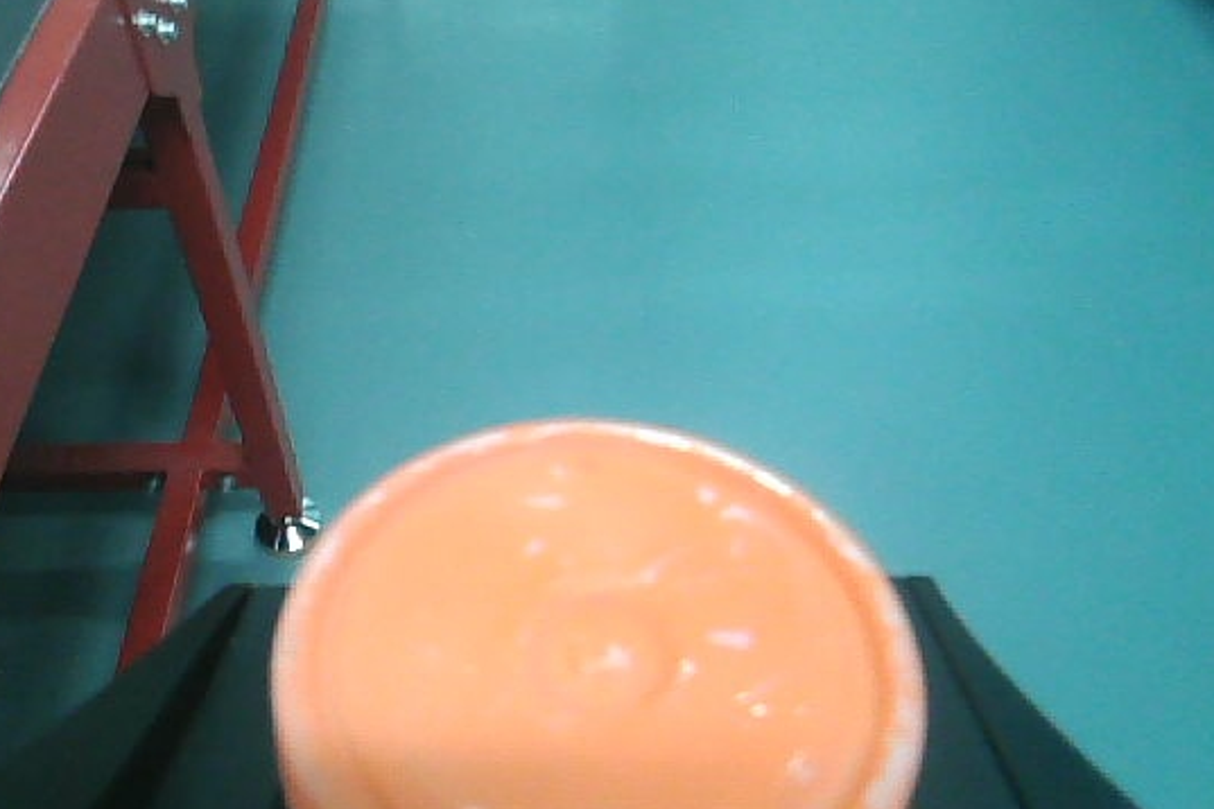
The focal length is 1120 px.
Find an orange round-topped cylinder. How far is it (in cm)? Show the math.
Position in the image: (597, 683)
Endpoints: (272, 673), (921, 673)
Span in pixels = 921 − 272 = 649 px
Real span ≈ 5.4 cm
Distance from the camera = focal length × real span / span in pixels = 1120 × 5.4 / 649 = 9.3 cm
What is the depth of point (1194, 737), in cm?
119.4
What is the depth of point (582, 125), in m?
1.93
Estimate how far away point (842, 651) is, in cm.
9.6
